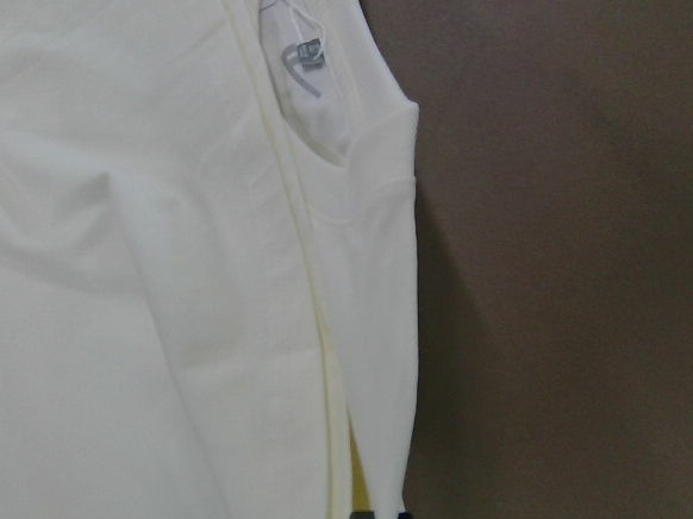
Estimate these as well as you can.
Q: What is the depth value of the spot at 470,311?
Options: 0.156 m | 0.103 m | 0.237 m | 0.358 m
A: 0.237 m
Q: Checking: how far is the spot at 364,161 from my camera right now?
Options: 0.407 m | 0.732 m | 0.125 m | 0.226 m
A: 0.226 m
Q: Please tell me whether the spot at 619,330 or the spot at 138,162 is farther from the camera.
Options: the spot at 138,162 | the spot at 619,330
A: the spot at 138,162
